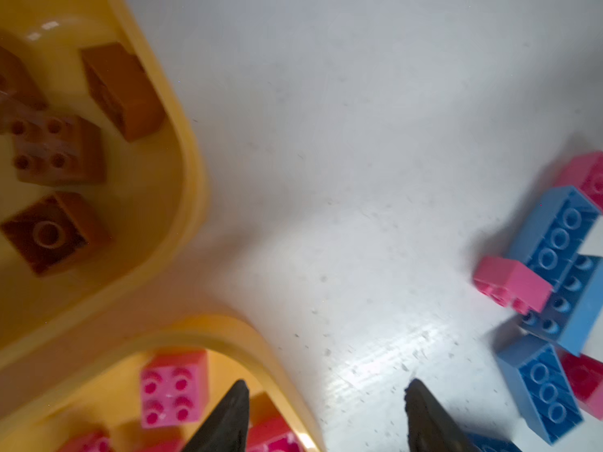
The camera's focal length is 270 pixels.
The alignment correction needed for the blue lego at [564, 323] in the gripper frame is 6.3 inches to the right and 1.7 inches down.
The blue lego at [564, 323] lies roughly 7.2 inches from the fingertips.
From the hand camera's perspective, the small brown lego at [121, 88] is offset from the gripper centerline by 3.5 inches up.
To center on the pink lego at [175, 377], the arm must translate left.
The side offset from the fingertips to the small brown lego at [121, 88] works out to 3.9 inches to the left.
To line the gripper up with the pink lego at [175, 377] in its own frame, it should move 3.3 inches to the left and 1.8 inches down.
